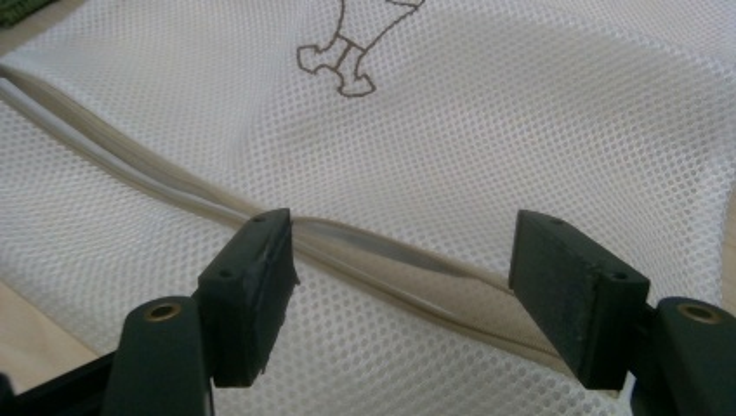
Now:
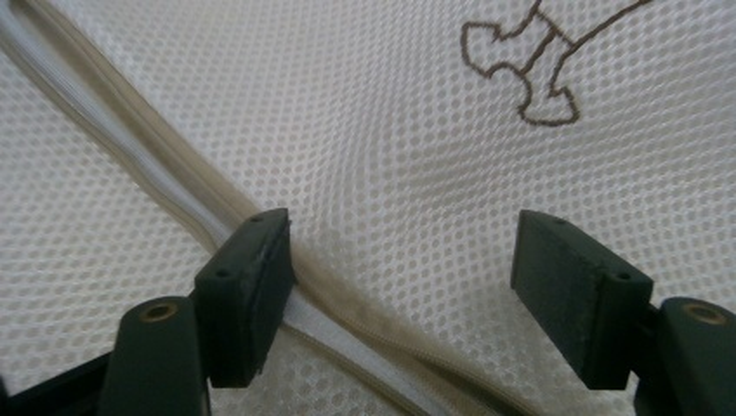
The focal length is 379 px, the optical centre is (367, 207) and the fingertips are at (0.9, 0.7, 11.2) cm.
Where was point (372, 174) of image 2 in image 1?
[254, 144]
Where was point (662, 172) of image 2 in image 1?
[431, 111]
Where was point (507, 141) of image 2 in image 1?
[334, 108]
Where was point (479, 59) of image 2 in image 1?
[308, 65]
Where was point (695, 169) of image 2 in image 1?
[449, 106]
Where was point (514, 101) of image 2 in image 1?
[333, 85]
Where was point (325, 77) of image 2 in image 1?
[224, 94]
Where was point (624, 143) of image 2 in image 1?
[405, 98]
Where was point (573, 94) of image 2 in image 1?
[369, 76]
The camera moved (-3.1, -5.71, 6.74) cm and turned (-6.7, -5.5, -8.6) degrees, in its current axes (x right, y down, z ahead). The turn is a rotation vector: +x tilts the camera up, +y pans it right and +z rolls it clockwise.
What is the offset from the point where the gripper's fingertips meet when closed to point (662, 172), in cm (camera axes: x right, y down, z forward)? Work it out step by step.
Match in image 1: (431, 111)
Lens distortion: small
Without the rotation = (431, 111) rotated by (6.7, 5.5, 8.6) degrees = (490, 74)
Disparity in x = 490 - 662 = -172 px
Pixels from centre = 490 - 367 = 123 px
Depth = (focal length * move right - pixels from centre * move ahead) / disparity = (379 * (-3.1) - 123 * 6.74) / (-172) = (-1174.9 - 829.02) / (-172) = -2003.92 / (-172) = 11.7 cm
Right of the camera = (x - centre x) * depth / focal length = (662 - 367) * 11.7 / 379 = 9.1 cm
Down from the camera = (y - centre y) * depth / focal length = (172 - 207) * 11.7 / 379 = -1.1 cm
Offset = (right, down, depth) - fingertips = (9.1, -1.1, 11.7) - (0.9, 0.7, 11.2) = (8.2, -1.8, 0.5) cm
Between the fingers? no
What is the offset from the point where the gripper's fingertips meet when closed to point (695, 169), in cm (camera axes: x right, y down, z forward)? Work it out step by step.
Match in image 1: (449, 106)
Lens distortion: small
Without the rotation = (449, 106) rotated by (6.7, 5.5, 8.6) degrees = (511, 71)
Disparity in x = 511 - 695 = -184 px
Pixels from centre = 511 - 367 = 144 px
Depth = (focal length * move right - pixels from centre * move ahead) / disparity = (379 * (-3.1) - 144 * 6.74) / (-184) = (-1174.9 - 970.56) / (-184) = -2145.46 / (-184) = 11.7 cm
Right of the camera ≈ 10.3 cm
Down from the camera ≈ -1.2 cm
Offset = (right, down, depth) - fingertips = (10.3, -1.2, 11.7) - (0.9, 0.7, 11.2) = (9.4, -1.9, 0.5) cm
Between the fingers? no
